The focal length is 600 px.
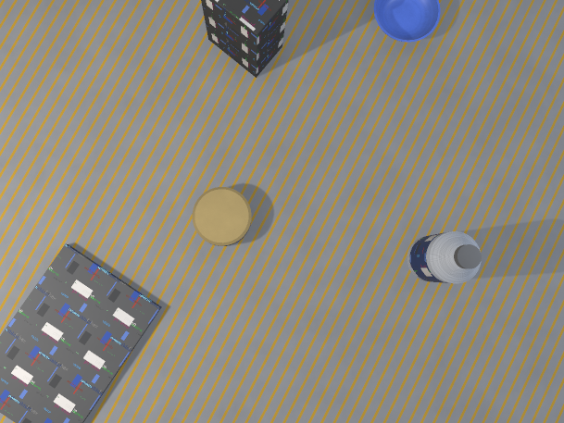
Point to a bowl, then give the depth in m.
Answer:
(407,14), 0.927 m

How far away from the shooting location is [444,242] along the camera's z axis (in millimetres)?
772

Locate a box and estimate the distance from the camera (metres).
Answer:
(246, 25), 0.741 metres

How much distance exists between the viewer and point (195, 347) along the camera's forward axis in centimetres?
86.7

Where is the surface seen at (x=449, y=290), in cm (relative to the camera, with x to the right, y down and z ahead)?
(25.1, 11.8, 89.3)

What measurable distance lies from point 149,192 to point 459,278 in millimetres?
456

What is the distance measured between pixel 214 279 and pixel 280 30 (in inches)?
14.47

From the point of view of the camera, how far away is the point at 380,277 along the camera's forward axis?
0.89m

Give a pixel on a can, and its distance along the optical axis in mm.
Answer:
(221, 217), 851 mm

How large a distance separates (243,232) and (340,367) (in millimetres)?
244

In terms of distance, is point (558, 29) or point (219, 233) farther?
point (558, 29)

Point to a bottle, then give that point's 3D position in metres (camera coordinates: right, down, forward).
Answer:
[444, 257], at (0.207, 0.059, 0.760)

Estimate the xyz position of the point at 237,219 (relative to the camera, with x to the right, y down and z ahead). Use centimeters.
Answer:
(-6.4, 1.2, 85.2)

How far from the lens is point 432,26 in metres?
0.91

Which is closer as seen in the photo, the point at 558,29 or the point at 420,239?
the point at 420,239

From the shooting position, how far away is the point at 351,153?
0.91 m

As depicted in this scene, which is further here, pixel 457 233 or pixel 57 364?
pixel 57 364

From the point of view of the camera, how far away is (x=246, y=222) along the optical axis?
0.85 metres

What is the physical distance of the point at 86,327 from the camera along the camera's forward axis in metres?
0.85

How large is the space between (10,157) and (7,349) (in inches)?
10.92

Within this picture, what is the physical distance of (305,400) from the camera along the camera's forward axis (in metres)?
0.87
